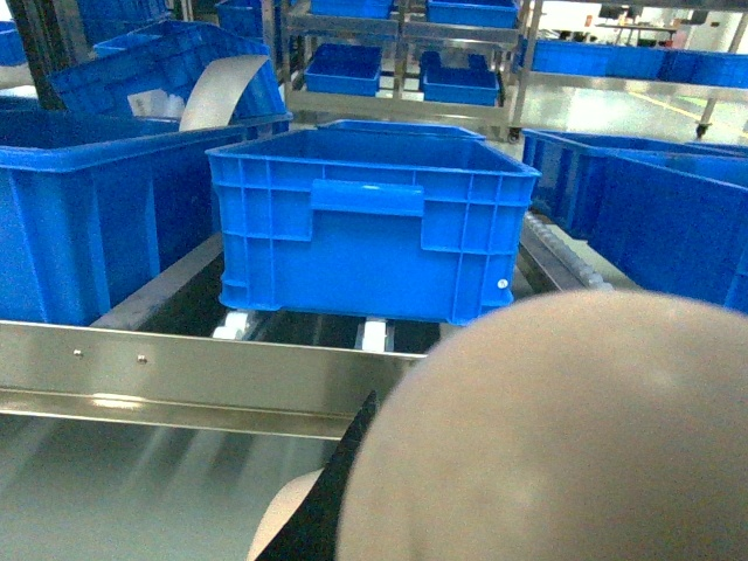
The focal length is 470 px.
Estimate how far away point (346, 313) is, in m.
0.512
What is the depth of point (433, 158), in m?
0.823
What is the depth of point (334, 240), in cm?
47.5
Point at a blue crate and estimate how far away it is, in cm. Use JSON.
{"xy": [344, 222], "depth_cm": 46.8}
